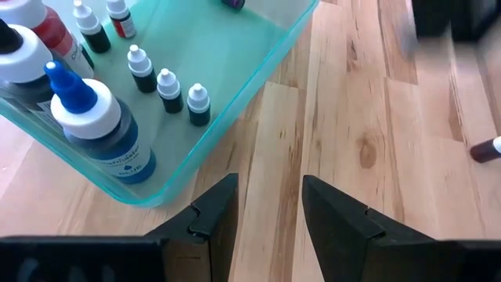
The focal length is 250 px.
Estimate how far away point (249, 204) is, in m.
0.211
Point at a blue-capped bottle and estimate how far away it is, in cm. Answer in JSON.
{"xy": [95, 117], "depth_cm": 12.3}
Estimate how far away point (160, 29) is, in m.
0.270
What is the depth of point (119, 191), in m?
0.193
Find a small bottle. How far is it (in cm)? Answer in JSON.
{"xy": [142, 69], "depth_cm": 21.4}
